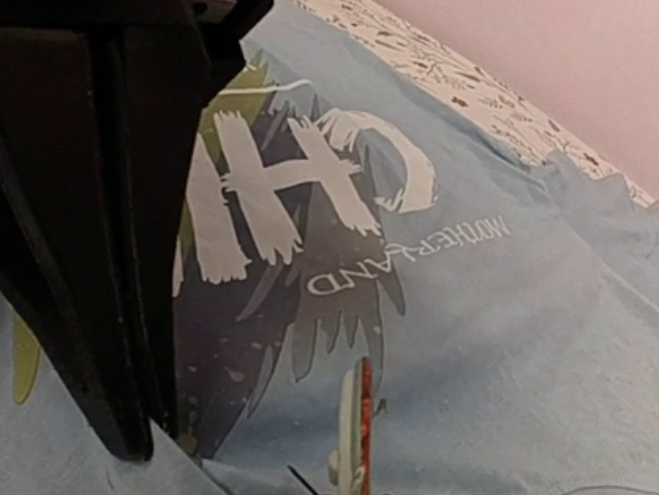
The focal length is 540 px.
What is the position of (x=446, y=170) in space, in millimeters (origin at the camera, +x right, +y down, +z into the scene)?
(72, -48, 324)

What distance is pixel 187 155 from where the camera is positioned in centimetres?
9.6

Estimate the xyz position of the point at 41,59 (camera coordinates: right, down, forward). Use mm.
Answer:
(-46, -30, 74)

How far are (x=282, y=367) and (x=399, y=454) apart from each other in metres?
0.047

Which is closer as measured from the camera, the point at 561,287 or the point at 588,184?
the point at 561,287

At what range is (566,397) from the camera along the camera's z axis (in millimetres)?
206

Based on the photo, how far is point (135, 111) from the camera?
88 mm

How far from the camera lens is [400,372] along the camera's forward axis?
0.617ft

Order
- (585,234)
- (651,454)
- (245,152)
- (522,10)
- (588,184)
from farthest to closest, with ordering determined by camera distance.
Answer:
1. (522,10)
2. (588,184)
3. (585,234)
4. (245,152)
5. (651,454)

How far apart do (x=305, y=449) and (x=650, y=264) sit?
11.94 inches

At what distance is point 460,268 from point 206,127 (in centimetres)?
14.5

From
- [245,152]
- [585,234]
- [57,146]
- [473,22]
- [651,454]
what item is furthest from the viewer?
[473,22]

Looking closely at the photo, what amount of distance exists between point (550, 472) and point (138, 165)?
0.170 meters

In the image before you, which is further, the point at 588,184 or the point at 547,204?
the point at 588,184

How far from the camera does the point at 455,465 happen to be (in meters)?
0.164

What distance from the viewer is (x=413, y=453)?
0.163 meters

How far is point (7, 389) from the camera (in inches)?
5.08

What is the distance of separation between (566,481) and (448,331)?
0.077m

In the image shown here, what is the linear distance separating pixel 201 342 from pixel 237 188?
3.51 inches

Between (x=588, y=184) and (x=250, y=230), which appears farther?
(x=588, y=184)

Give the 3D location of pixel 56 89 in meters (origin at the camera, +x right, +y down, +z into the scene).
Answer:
(-0.044, -0.025, 0.077)

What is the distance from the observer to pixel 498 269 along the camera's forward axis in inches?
10.28

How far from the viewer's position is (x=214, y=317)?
6.98 inches
